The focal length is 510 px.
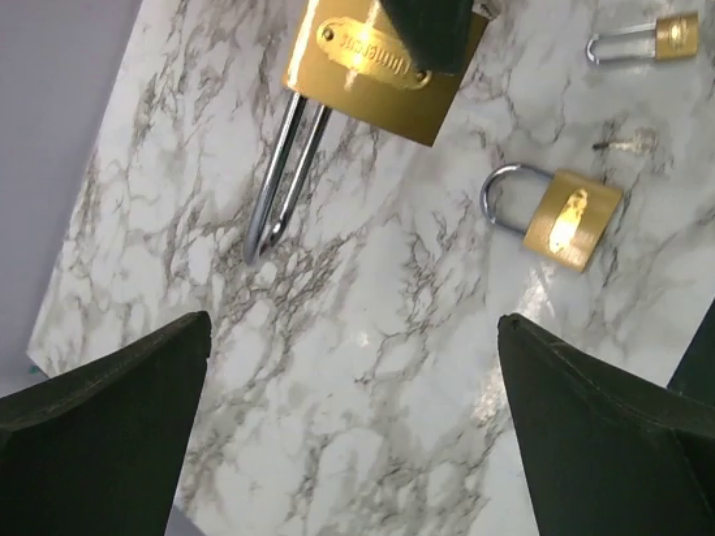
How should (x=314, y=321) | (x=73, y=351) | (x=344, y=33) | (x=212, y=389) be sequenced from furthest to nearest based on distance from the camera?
(x=73, y=351) > (x=212, y=389) > (x=314, y=321) > (x=344, y=33)

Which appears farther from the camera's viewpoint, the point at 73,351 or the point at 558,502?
the point at 73,351

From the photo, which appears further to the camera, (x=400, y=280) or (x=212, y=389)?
(x=212, y=389)

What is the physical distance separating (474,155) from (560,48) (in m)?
0.106

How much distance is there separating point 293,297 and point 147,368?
40.4 centimetres

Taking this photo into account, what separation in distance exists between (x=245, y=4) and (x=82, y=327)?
0.456 m

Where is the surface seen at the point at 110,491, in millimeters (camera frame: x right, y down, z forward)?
(-46, 41, 96)

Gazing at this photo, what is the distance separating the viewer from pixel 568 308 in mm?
387

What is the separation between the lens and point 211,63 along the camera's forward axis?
0.584 m

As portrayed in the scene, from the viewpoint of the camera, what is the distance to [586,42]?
386mm

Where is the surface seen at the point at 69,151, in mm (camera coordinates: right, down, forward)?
(-378, -153, 675)

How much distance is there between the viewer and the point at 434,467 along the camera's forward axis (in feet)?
1.431

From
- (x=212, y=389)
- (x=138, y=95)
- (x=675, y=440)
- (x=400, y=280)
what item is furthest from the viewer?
(x=138, y=95)

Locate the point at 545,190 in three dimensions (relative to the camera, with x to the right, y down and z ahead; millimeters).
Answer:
(149, -62, 398)

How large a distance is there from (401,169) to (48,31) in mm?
462

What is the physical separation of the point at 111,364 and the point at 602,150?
0.378 meters

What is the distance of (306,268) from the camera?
1.666 ft

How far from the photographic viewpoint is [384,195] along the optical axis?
468 mm

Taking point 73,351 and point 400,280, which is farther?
point 73,351

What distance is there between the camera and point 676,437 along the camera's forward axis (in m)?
0.061

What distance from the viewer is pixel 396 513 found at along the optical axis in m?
0.452

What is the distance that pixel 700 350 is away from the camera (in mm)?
345

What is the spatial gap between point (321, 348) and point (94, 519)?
407 mm
